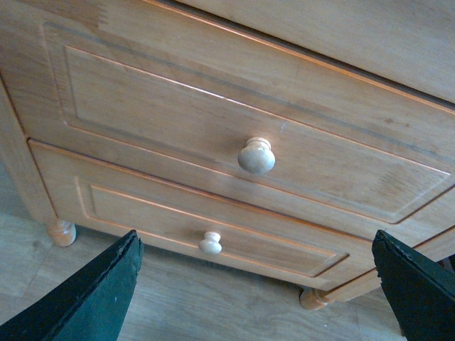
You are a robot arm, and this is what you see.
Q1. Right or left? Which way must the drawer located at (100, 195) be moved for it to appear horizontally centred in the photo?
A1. right

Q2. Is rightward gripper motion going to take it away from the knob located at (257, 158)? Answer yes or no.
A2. No

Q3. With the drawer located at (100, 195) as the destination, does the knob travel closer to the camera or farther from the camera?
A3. farther

